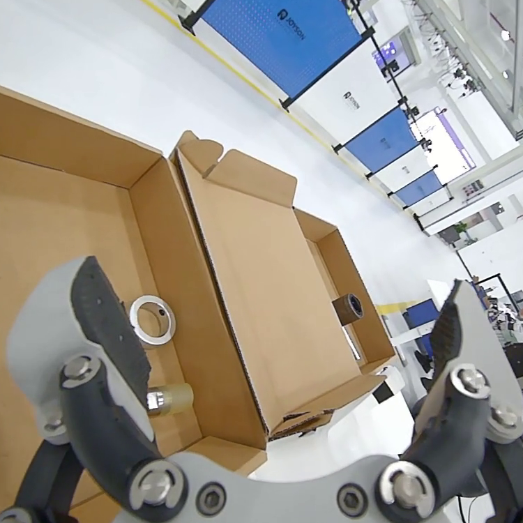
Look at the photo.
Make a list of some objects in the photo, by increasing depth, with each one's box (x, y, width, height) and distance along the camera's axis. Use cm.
- silver metal ring: [129, 295, 47, 54], 33.8 cm
- white partition panel: [296, 40, 102, 103], 381.9 cm
- blue partition panel: [344, 107, 73, 65], 462.5 cm
- white partition panel: [374, 146, 56, 46], 532.0 cm
- blue partition panel: [395, 169, 47, 37], 583.9 cm
- white partition panel: [409, 186, 42, 43], 633.8 cm

